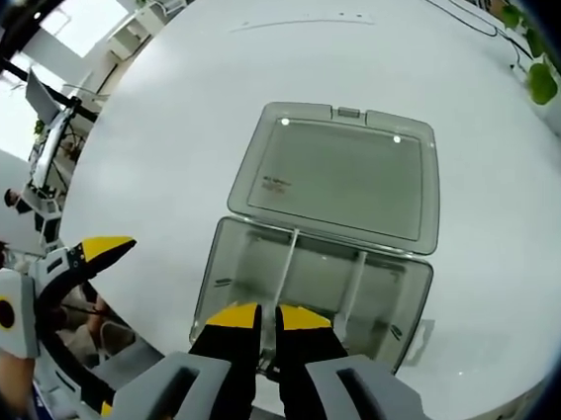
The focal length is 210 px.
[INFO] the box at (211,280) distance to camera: 14.9 centimetres
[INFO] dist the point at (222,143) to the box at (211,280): 15.5 centimetres
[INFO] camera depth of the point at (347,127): 16.9 centimetres
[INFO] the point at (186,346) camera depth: 18.3 centimetres
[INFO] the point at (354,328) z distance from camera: 14.8 centimetres
